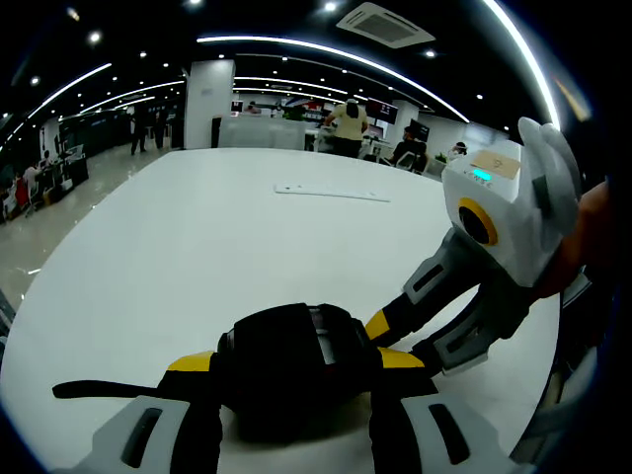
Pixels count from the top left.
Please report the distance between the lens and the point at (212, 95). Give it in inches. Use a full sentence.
The z-distance from the camera to the point at (212, 95) is 144.5 in.

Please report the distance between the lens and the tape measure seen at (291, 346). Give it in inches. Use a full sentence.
The z-distance from the camera to the tape measure seen at (291, 346) is 3.0 in.

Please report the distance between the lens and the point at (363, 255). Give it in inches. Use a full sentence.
The z-distance from the camera to the point at (363, 255) is 11.0 in.

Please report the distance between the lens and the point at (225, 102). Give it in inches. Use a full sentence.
The z-distance from the camera to the point at (225, 102) is 154.7 in.

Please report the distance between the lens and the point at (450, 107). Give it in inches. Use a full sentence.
The z-distance from the camera to the point at (450, 107) is 152.3 in.

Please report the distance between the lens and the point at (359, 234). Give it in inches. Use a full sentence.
The z-distance from the camera to the point at (359, 234) is 12.7 in.

